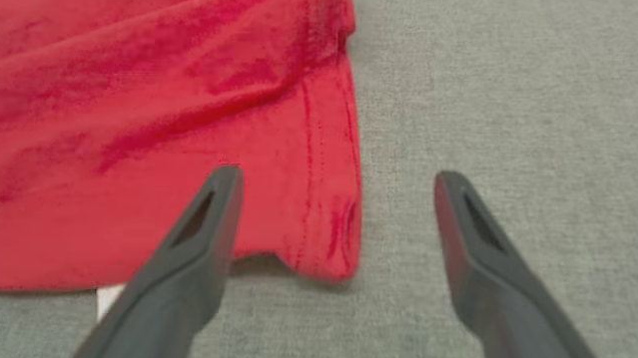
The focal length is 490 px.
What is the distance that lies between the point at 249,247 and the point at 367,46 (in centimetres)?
12.7

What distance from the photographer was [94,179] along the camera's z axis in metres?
0.19

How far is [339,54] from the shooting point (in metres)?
0.22

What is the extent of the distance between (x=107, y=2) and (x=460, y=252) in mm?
225

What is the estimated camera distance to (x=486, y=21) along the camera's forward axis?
0.791ft

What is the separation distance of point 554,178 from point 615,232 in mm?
27

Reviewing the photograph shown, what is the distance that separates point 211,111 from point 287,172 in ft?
0.15

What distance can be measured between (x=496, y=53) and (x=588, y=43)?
0.148 feet

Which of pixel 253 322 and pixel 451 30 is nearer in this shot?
pixel 253 322

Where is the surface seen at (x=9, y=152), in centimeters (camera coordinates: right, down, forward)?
(-11.7, -1.0, 18.9)

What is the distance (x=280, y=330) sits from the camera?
14.7 centimetres

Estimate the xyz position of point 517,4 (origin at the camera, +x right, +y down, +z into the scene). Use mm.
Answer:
(105, -93, 250)

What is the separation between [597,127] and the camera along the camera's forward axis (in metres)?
0.18

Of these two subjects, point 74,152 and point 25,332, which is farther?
point 74,152

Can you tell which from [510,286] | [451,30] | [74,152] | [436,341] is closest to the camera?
[510,286]

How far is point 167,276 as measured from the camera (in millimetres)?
79

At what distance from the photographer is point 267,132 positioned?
0.642ft

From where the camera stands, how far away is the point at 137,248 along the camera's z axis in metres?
0.16

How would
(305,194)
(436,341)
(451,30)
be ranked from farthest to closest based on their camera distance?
(451,30), (305,194), (436,341)

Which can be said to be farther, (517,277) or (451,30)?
(451,30)

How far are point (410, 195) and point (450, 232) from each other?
0.260ft

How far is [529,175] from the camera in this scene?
0.17 meters

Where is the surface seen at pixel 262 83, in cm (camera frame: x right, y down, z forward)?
(-2.4, -4.0, 20.5)
